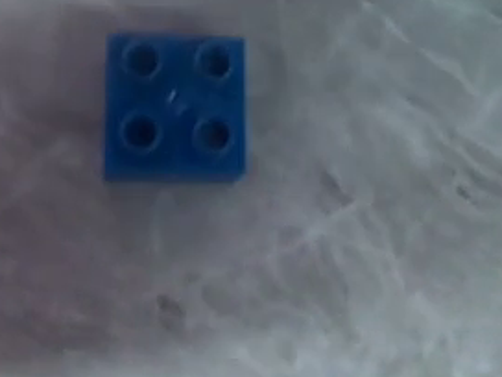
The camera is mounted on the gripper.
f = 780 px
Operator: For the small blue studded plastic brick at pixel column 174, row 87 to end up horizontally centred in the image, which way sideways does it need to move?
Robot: Right.
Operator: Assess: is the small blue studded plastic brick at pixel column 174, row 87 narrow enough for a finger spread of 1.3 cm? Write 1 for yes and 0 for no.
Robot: 0
